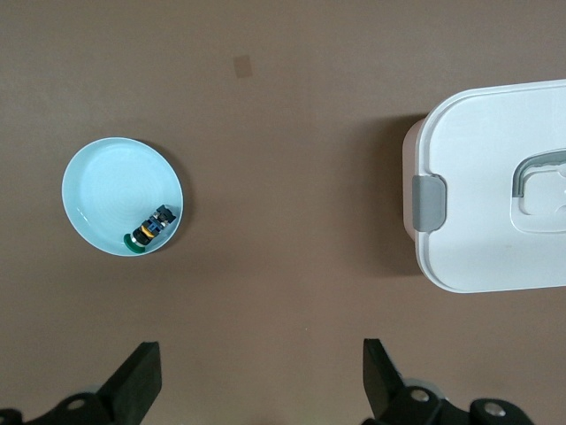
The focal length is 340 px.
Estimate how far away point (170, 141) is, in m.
0.522
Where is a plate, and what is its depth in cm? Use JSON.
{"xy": [118, 181], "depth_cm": 53.5}
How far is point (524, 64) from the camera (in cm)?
49.5
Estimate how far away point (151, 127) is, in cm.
51.8
